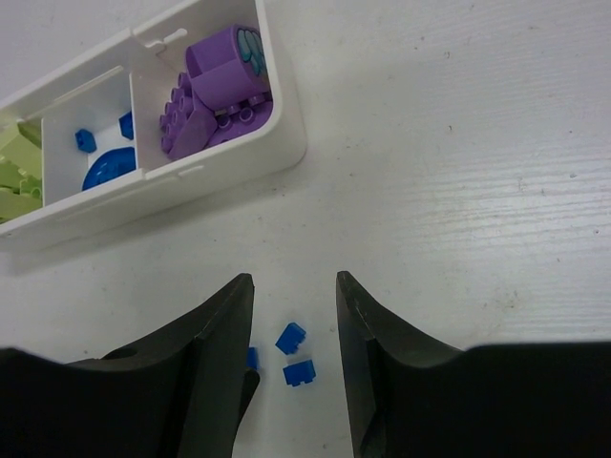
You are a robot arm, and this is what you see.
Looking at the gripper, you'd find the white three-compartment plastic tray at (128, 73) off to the left in this shot.
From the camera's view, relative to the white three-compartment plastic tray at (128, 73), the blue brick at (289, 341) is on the right.
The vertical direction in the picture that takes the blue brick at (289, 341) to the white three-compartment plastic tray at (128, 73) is up.
